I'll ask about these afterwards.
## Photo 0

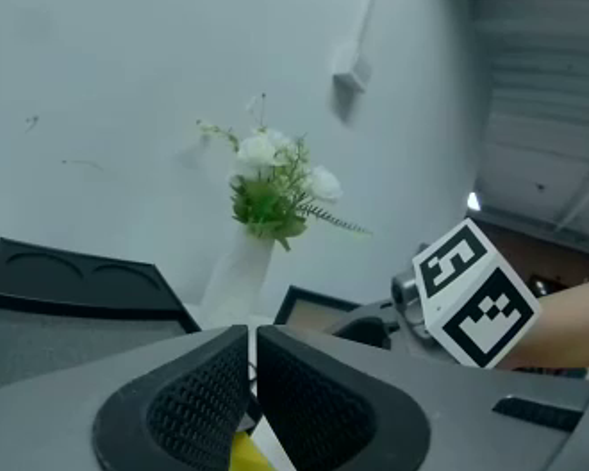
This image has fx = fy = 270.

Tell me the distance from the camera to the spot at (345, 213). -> The spot at (345, 213) lies at roughly 75.9 cm from the camera.
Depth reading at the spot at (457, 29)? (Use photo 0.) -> Seen from the camera, the spot at (457, 29) lies at a depth of 108.1 cm.
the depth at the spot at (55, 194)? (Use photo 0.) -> The camera is separated from the spot at (55, 194) by 26.7 cm.
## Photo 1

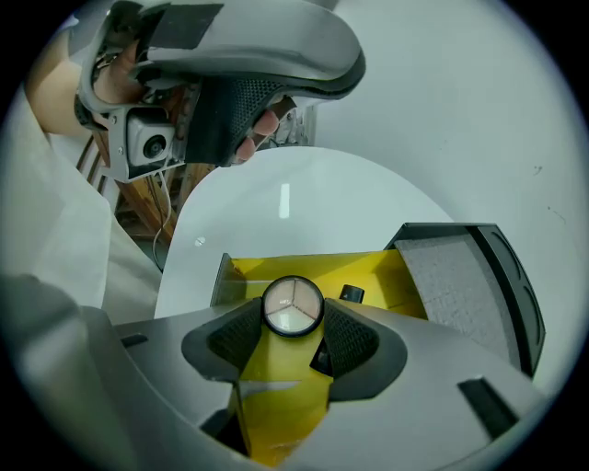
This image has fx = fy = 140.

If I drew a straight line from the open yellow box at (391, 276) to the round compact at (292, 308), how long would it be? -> The open yellow box at (391, 276) and the round compact at (292, 308) sit about 11.8 cm from each other.
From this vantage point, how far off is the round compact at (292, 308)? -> Relative to the camera, the round compact at (292, 308) sits at a depth of 9.8 cm.
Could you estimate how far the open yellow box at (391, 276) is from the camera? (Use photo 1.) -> The camera depth at the open yellow box at (391, 276) is 13.5 cm.
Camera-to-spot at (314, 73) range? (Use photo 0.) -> Judging by eye, the spot at (314, 73) is 51.5 cm from the camera.
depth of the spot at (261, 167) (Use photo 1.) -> Along the camera's viewing axis, the spot at (261, 167) is 33.4 cm out.
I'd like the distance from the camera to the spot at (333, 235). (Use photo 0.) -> The range from the camera to the spot at (333, 235) is 75.5 cm.
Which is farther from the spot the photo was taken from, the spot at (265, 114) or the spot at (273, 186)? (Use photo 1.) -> Of the spot at (265, 114) and the spot at (273, 186), the one with the larger depth is the spot at (273, 186).
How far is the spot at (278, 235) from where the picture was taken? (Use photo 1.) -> The distance from the camera to the spot at (278, 235) is 18.9 cm.
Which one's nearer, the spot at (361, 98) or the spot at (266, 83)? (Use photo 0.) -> The spot at (361, 98) and the spot at (266, 83) differ in depth, and the closer of them is the spot at (266, 83).
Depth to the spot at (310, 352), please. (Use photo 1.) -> From the lens, the spot at (310, 352) is about 9.6 cm away.
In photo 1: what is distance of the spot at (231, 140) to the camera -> Judging by eye, the spot at (231, 140) is 7.5 cm from the camera.
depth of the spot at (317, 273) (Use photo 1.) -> Looking through the camera, the spot at (317, 273) is about 13.1 cm away.
